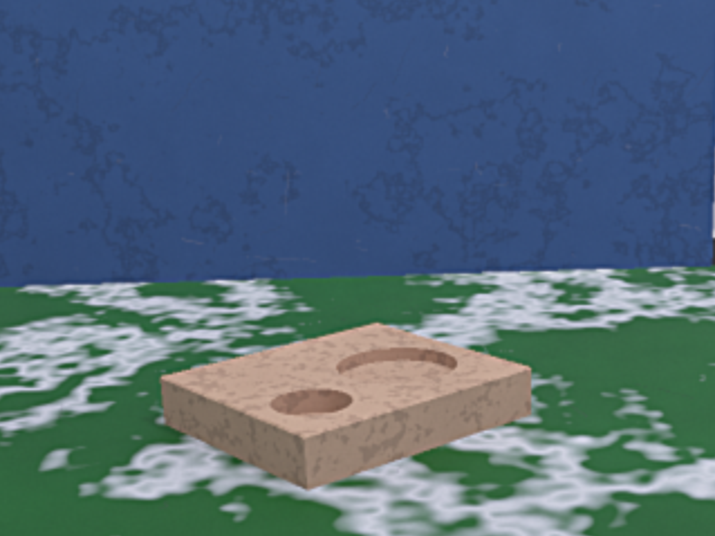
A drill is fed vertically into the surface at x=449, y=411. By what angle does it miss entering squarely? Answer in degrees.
90°
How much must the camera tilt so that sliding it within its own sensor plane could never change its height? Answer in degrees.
77°
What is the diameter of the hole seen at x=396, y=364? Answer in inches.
1.2 inches
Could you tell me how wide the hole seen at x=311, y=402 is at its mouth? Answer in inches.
0.8 inches
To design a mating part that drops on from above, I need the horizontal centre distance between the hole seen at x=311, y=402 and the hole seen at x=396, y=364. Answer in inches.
1.3 inches
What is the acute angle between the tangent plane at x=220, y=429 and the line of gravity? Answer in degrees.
0°
